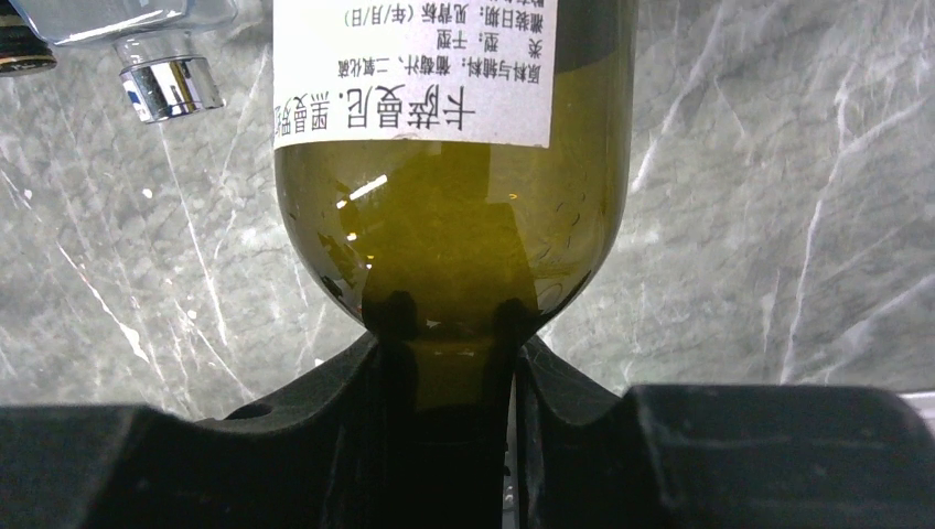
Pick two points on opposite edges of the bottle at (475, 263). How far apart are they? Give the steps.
Real size ≈ 5.8 cm
Opposite edges: (305, 263), (600, 263)
Size in the image = 600 - 305 = 295 px
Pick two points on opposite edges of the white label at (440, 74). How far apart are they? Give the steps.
Real size ≈ 5.0 cm
Opposite edges: (275, 74), (552, 74)
Size in the image = 552 - 275 = 277 px
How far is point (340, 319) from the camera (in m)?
0.316
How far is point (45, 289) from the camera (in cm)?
38.8
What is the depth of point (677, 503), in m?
0.032
